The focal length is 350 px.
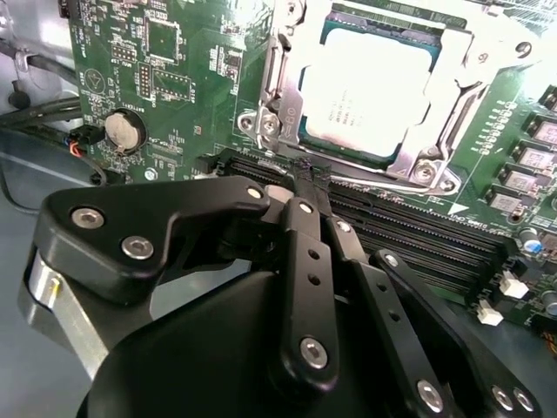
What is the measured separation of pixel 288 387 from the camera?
0.06 metres

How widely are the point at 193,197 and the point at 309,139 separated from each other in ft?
0.24

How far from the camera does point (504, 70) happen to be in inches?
4.77

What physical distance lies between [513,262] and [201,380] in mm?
143

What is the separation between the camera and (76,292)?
0.219ft

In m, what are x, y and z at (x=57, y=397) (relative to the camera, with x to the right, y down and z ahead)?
(-0.074, 0.064, 0.115)

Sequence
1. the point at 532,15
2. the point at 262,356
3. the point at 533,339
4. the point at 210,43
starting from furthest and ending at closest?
the point at 533,339
the point at 210,43
the point at 532,15
the point at 262,356

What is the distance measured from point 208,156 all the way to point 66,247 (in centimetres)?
11.5

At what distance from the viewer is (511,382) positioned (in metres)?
0.08

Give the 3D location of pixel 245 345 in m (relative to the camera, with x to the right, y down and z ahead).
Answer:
(-0.006, 0.027, 0.067)

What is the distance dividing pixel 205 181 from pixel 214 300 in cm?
4.2

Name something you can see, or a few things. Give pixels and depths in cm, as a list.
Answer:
- cpu cover (285, 92): 14.3 cm

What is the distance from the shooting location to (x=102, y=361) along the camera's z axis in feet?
0.20

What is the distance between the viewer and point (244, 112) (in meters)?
0.16

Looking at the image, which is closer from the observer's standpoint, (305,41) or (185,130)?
(305,41)

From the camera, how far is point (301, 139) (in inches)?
5.96

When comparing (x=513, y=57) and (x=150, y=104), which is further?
(x=150, y=104)

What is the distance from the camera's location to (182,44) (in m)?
0.15
